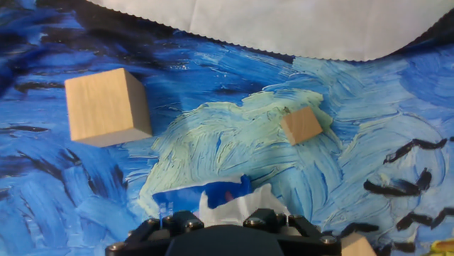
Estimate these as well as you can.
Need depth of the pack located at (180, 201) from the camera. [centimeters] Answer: 29.8 centimeters.
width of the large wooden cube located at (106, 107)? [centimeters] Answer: 7.8 centimeters.
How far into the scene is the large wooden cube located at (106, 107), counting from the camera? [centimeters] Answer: 29.6 centimeters.
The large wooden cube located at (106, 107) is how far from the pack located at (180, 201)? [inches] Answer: 4.4 inches.
